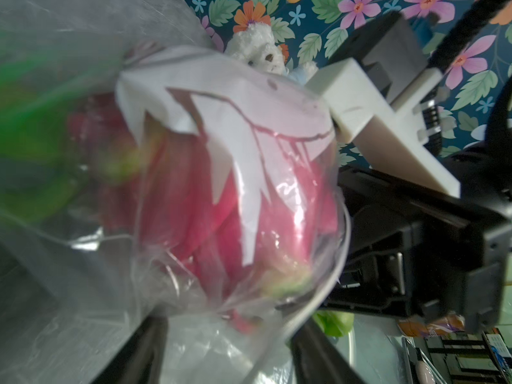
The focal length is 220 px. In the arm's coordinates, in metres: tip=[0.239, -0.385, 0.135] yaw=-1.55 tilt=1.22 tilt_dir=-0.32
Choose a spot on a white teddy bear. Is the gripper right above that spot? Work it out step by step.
White teddy bear: pixel (251, 46)
Going straight down, the gripper lands at: (129, 333)
Gap right in the image ≈ 0.078 m
Gap up in the image ≈ 0.431 m
Image right, in the arm's axes = (cos(yaw), sin(yaw)) = (cos(-1.55), sin(-1.55)) = (0.021, -1.000)
Image up, in the arm's axes = (-sin(yaw), cos(yaw)) = (1.000, 0.021)
Move = gap right × image right + gap up × image up = 0.078 × (0.021, -1.000) + 0.431 × (1.000, 0.021) = (0.433, -0.069) m
Target = tip + move = (0.239, -0.385) + (0.433, -0.069) = (0.672, -0.454) m
Length of the move = √(0.433² + (-0.069)²) = 0.438 m
Lined up (within 0.02 m)? 0.438 ≥ 0.02, so no
